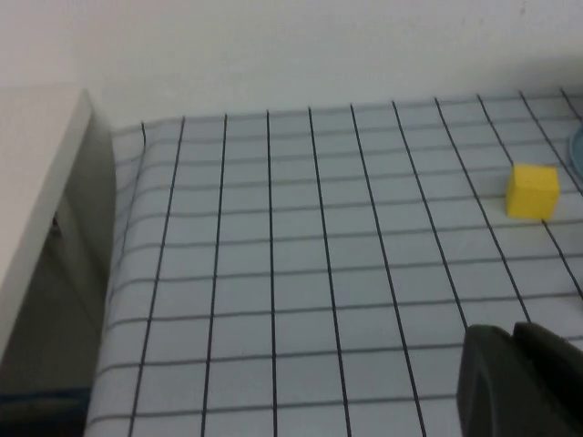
(1) Okay, the white ledge at 36,191 versus point 527,148: which one's closer to the camera?
Solution: Going with the white ledge at 36,191.
(2) Distance of point 400,311 from the lens? In centimeters, please.
Solution: It's 46.9cm away.
(3) Guess how far point 483,414 is from the lens. In centimeters, please.
Solution: The camera is 9.9cm from point 483,414.
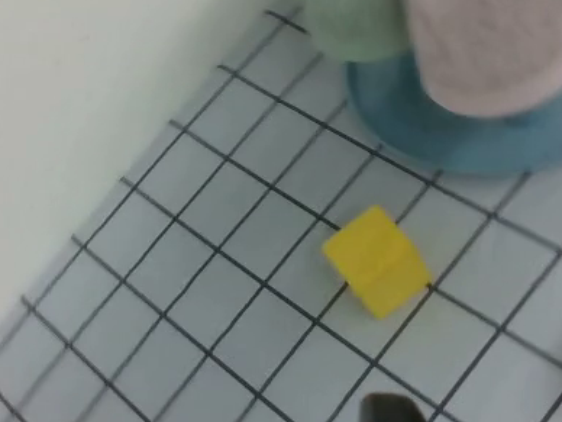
(4) Okay, the speckled white-pink cup at 488,2 versus point 493,211: which one's closer to the camera?
Solution: Going with the speckled white-pink cup at 488,2.
(5) Distance of point 97,138 from the lens? In centimeters, please.
Solution: It's 59.7cm away.
(6) Guess how far point 539,402 is from the lens. In centimeters, please.
Solution: The camera is 42.8cm from point 539,402.
